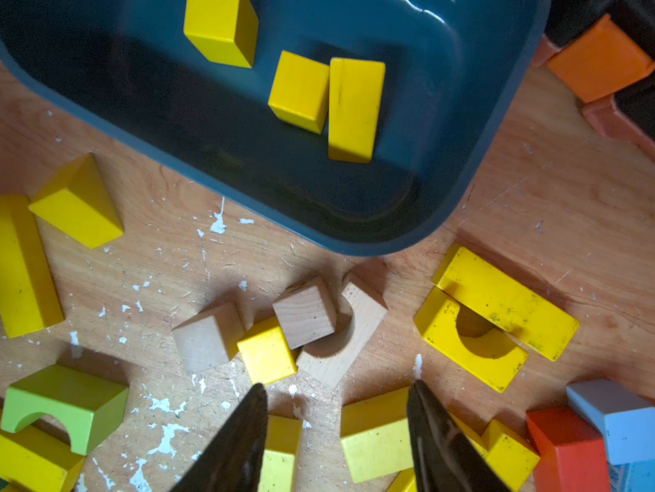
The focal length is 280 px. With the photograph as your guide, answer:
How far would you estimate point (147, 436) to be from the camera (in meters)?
0.219

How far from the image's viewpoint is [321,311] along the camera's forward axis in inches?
6.58

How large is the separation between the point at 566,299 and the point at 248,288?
223 millimetres

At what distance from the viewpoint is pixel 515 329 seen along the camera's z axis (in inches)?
6.82

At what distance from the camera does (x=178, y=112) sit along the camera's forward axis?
0.630 feet

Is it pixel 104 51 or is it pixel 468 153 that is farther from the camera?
pixel 104 51

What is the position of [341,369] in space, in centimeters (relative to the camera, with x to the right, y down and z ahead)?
(0.9, 7.0, 17.0)

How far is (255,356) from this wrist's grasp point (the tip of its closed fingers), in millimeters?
93

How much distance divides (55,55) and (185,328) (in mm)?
157

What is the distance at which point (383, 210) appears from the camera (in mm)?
186

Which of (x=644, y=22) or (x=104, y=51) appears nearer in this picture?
(x=644, y=22)

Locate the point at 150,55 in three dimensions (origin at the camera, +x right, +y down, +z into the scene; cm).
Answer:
(-12.1, -12.2, 19.2)

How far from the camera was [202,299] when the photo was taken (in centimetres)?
20.7

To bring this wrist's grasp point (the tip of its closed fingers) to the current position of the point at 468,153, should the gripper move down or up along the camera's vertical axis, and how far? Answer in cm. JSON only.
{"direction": "up", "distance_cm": 8.9}

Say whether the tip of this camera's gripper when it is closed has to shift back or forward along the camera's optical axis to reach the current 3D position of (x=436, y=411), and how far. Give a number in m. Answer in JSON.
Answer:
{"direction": "back", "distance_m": 0.017}

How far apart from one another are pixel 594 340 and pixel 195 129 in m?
0.306

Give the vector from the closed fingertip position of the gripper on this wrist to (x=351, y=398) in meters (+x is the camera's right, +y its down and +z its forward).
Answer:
(0.012, 0.054, 0.105)

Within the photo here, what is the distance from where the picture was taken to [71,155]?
210 millimetres

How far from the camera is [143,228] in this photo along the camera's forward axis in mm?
208

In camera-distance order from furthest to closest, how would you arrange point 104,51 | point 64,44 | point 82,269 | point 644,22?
point 82,269, point 104,51, point 64,44, point 644,22

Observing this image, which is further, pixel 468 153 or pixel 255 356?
pixel 255 356

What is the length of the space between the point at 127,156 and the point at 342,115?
0.161 metres

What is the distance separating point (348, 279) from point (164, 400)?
16.8 cm

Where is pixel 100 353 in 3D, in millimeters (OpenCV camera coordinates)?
(-171, 76, 218)

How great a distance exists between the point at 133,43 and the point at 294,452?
27.6 cm

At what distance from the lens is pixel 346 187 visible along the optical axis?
7.36 inches

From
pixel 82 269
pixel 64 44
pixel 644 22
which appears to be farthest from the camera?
pixel 82 269
